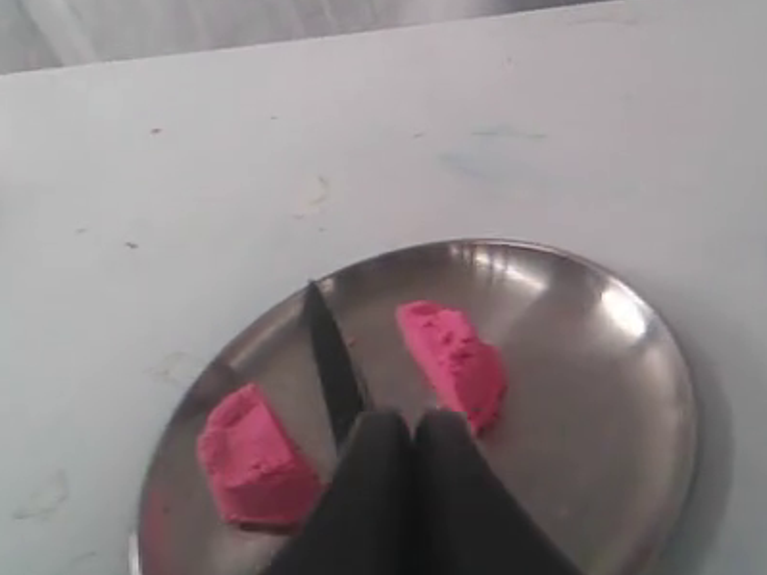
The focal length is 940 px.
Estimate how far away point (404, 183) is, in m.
0.622
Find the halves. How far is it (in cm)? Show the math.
Position in the image: (256, 460)
Edge pixels: (212, 494), (292, 441)
Apparent span = √((292 − 212)² + (494 − 441)²) = 96 px
Physical span ≈ 4.3 cm
Distance from the camera = focal length × physical span ÷ apparent span = 940 × 4.3 ÷ 96 = 42.1 cm
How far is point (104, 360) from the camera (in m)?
0.572
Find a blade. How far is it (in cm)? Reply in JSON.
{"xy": [339, 370], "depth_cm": 47.0}
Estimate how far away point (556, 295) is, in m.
0.481
